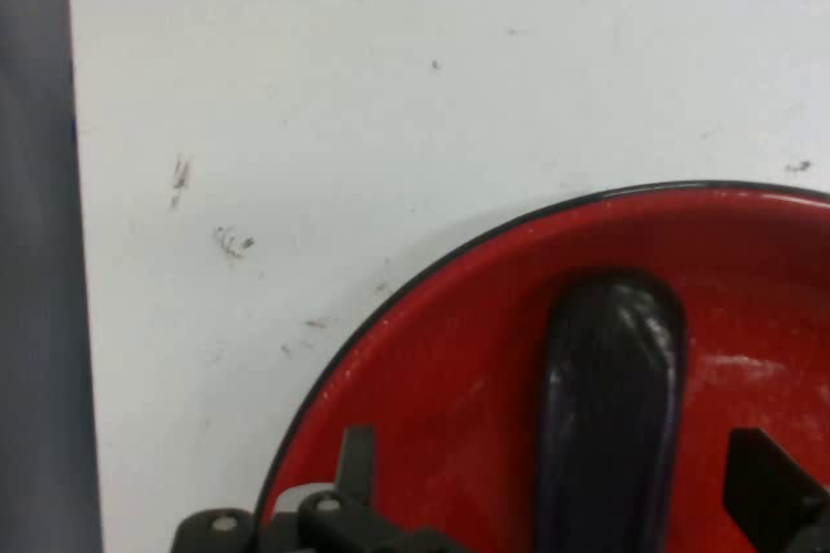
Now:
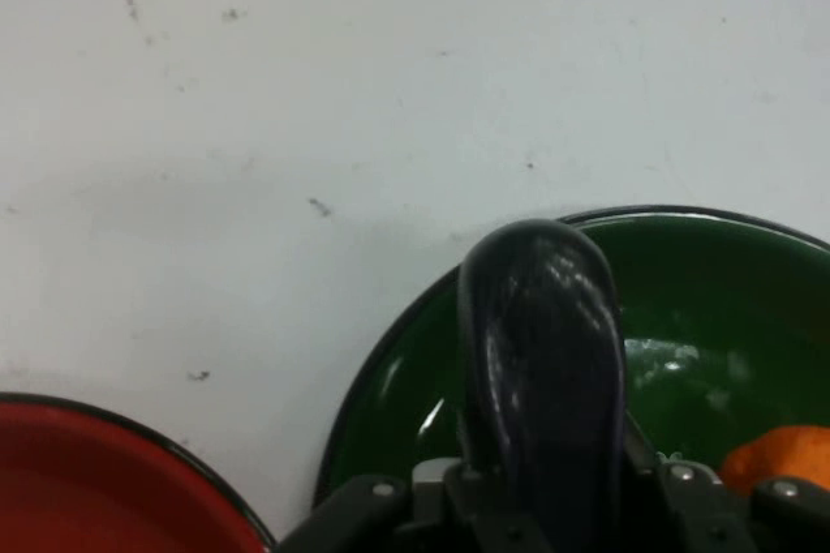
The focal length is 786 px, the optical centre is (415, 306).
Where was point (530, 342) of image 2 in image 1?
moved
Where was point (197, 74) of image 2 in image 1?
out of view
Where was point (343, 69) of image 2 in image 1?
out of view
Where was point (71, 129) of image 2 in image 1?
out of view
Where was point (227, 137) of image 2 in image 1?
out of view
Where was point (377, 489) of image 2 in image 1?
on the gripper
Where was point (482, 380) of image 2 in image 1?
moved
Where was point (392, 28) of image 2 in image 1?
out of view
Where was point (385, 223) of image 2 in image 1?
out of view
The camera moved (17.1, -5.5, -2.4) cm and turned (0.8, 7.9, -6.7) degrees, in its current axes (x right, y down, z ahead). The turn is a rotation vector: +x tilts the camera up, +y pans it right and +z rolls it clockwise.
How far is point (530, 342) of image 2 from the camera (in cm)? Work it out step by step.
In image 1: it moved, so can't triangulate
Depth by eye ≈ 15.8 cm
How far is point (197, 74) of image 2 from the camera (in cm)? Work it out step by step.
In image 1: out of view, so can't triangulate
Depth by eye ≈ 33.4 cm
